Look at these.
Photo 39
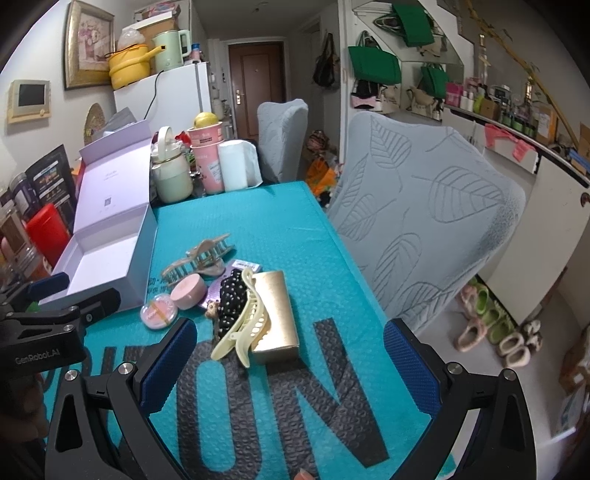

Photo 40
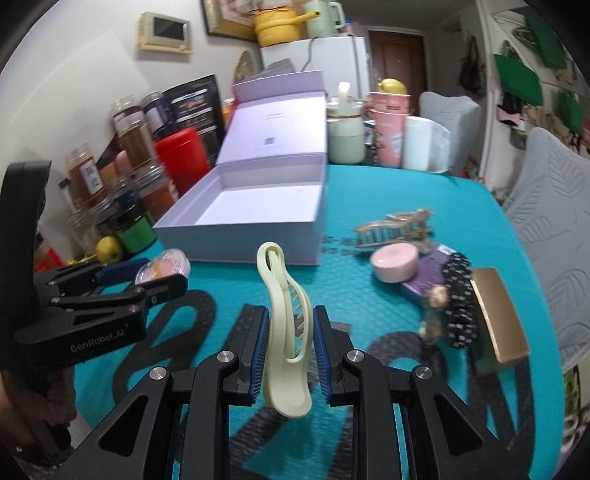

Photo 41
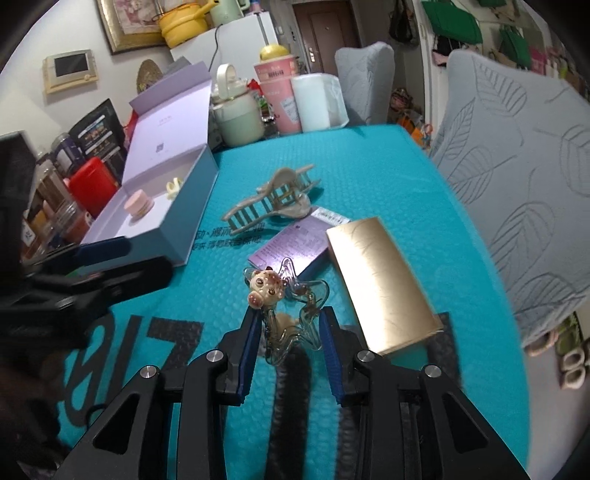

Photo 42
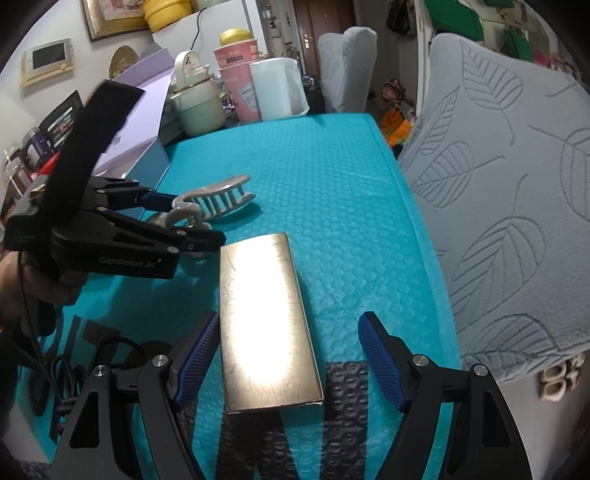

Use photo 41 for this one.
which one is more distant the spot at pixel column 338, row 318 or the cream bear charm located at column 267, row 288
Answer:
the spot at pixel column 338, row 318
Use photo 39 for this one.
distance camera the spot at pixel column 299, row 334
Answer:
9.5 inches
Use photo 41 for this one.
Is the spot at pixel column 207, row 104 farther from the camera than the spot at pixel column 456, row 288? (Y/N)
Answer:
Y
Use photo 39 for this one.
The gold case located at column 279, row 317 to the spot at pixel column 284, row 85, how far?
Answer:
157.0 inches
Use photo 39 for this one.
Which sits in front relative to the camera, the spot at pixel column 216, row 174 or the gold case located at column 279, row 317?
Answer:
the gold case located at column 279, row 317
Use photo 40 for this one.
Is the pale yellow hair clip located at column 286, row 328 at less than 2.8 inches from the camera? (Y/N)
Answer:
N
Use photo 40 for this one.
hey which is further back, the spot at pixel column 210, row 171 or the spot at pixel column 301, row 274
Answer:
the spot at pixel column 210, row 171
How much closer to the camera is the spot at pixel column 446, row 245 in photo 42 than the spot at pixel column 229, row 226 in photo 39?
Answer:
7.6 inches
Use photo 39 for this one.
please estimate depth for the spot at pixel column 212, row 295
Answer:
10.6 inches
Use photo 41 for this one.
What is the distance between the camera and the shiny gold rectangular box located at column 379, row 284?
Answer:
5.1 inches
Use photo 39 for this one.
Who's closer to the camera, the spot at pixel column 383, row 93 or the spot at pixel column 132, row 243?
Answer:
the spot at pixel column 132, row 243
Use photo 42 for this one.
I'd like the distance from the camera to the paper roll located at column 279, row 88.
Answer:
12.3 inches
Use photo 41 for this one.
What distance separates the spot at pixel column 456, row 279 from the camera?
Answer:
5.8 inches
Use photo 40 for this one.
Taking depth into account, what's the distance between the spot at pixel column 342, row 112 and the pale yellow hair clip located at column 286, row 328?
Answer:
17.8 inches
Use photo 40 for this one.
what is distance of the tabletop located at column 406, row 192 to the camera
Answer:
13.6 inches
